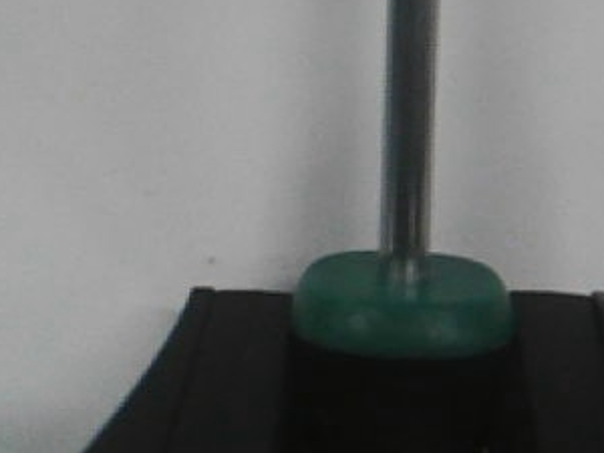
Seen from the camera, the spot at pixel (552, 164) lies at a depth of 144 mm.
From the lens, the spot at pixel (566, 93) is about 141 mm away.
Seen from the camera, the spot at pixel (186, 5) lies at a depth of 143 mm.
